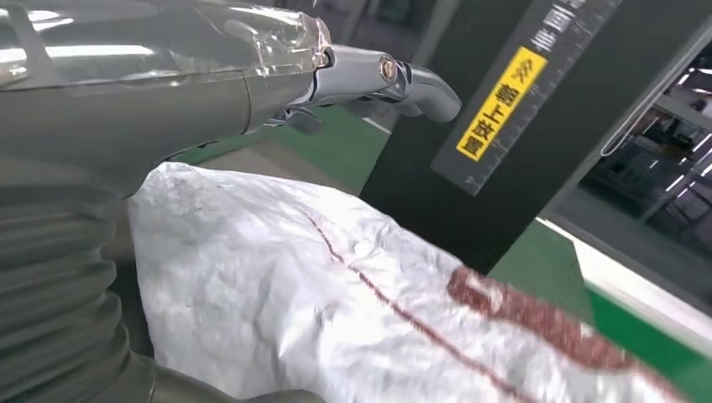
As far as I can tell, pixel (x=662, y=33) is 23.3 cm from the camera.
Looking through the camera, pixel (x=659, y=18) is about 23.2 cm away.
Relative to the camera, pixel (x=647, y=40) sits at a depth of 23.7 cm.
